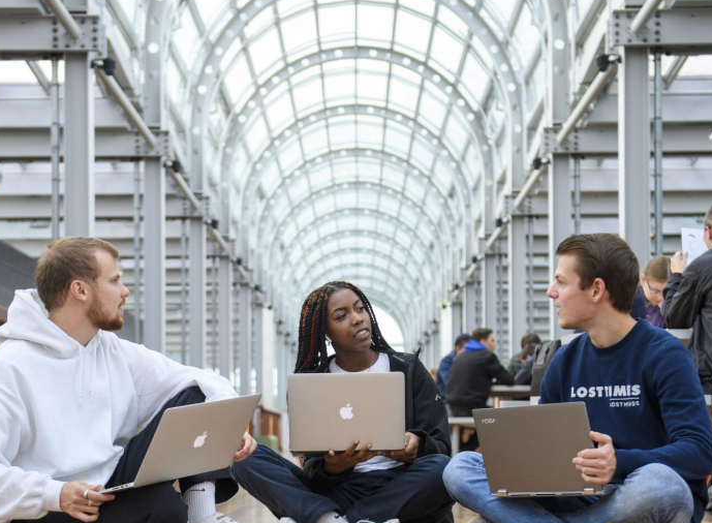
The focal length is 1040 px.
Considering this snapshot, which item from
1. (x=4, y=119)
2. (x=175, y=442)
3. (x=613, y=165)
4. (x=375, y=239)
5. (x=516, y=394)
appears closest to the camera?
(x=175, y=442)

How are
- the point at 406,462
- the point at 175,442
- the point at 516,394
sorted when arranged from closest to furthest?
1. the point at 175,442
2. the point at 406,462
3. the point at 516,394

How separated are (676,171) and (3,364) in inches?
702

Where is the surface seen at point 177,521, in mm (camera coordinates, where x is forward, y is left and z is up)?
(3027, 521, -758)

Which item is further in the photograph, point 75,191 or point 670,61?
point 670,61

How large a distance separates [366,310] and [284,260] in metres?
31.8

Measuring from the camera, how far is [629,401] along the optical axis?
3.15 m

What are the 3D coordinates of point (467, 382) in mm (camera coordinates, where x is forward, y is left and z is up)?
(11256, -1206, -1313)

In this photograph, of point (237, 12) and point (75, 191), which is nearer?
point (75, 191)

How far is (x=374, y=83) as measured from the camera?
77.0 ft

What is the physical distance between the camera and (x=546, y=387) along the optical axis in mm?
3386

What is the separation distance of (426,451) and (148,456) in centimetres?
135

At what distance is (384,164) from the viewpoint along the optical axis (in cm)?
3027

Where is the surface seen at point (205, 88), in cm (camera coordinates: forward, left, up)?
(1624, 235, 270)

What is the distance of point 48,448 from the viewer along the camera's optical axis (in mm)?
2968

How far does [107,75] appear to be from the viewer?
10.3m

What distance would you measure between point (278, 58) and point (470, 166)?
5643 mm

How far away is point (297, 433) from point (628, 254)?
51.6 inches

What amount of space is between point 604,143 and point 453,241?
1524 cm

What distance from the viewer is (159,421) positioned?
2942 millimetres

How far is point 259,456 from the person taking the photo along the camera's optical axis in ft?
13.2

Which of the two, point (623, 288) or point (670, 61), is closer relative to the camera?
point (623, 288)

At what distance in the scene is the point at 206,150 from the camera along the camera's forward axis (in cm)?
1717
